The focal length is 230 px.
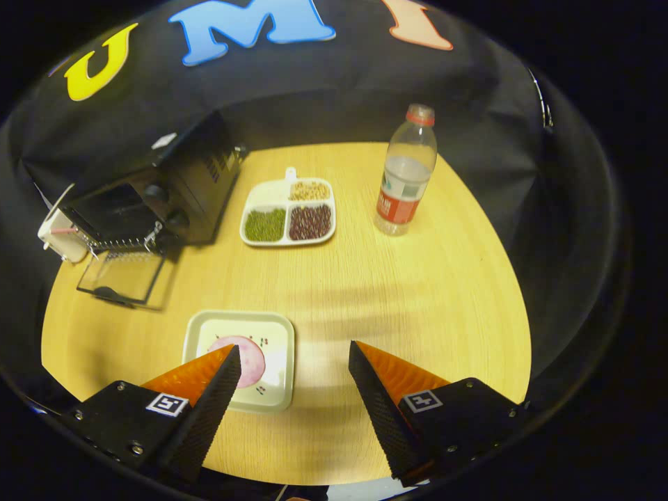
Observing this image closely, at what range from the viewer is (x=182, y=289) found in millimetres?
280

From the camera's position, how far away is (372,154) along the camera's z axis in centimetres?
46.9

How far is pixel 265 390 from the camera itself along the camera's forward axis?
201mm

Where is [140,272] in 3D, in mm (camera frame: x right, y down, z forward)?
(-347, 44, 291)

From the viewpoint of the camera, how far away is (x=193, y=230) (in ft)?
0.971

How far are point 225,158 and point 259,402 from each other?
1.494 feet

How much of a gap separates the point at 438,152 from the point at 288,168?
40.4cm

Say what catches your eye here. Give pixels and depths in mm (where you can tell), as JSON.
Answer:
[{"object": "electric oven", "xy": [151, 202], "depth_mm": 208}, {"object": "plate", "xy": [276, 327], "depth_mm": 251}, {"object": "food", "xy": [245, 358]}]

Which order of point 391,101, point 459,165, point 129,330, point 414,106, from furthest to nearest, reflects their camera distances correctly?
point 459,165
point 391,101
point 129,330
point 414,106

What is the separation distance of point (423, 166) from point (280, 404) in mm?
339

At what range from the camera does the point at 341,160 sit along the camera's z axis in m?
0.454

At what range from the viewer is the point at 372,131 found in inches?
18.00

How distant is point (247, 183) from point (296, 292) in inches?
11.49

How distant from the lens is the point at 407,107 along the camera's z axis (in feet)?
1.275

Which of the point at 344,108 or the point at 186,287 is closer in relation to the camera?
the point at 186,287

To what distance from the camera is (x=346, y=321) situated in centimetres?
25.8

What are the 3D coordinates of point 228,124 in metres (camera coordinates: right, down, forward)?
(-0.224, -0.335, 0.394)

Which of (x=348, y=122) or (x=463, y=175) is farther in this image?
(x=463, y=175)
